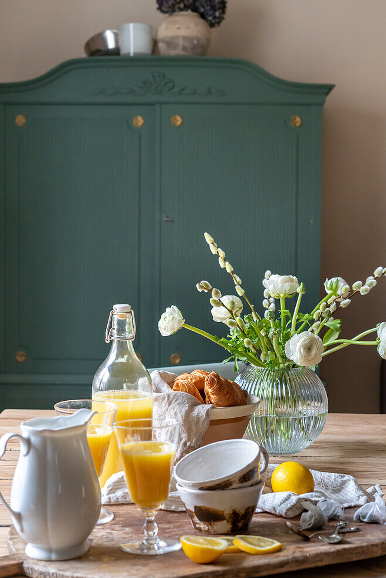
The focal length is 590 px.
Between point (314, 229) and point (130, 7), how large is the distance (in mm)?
1476

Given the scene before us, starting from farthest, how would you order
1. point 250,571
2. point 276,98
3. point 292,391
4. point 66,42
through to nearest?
point 66,42
point 276,98
point 292,391
point 250,571

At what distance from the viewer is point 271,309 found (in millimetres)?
1200

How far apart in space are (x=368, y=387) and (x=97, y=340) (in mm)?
1393

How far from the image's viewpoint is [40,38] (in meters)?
2.97

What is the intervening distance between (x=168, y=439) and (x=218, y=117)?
2007 mm

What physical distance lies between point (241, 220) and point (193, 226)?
0.21 metres

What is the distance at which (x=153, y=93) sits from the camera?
2.49m

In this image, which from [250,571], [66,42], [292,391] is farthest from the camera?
[66,42]

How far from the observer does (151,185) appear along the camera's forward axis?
101 inches

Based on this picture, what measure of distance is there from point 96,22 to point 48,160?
0.89 metres

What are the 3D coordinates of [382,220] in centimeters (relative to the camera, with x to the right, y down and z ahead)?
(95, -34, 299)

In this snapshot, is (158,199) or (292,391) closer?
(292,391)

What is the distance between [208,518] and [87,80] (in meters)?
2.16

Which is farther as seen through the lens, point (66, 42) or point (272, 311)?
point (66, 42)

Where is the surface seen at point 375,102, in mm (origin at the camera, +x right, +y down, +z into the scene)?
(910, -932, 2980)

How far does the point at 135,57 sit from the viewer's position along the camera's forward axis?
8.03 feet

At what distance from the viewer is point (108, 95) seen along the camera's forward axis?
2.50 m

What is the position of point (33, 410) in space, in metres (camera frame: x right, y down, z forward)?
(-0.44, 0.34, 1.63)

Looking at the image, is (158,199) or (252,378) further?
(158,199)

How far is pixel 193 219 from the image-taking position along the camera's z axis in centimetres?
253

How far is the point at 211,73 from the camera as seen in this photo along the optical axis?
247 centimetres

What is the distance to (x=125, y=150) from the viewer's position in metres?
2.55
